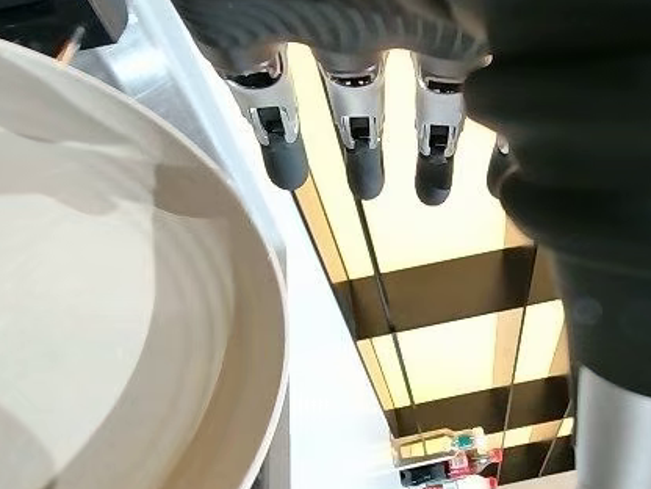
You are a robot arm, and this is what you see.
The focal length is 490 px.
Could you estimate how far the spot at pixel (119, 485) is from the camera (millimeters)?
144 mm

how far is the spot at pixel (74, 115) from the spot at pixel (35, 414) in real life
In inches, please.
3.5 in

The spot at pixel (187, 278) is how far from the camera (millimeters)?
174 mm

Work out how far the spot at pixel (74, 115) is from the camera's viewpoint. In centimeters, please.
16.4 cm

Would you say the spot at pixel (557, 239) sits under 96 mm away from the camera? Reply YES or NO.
YES

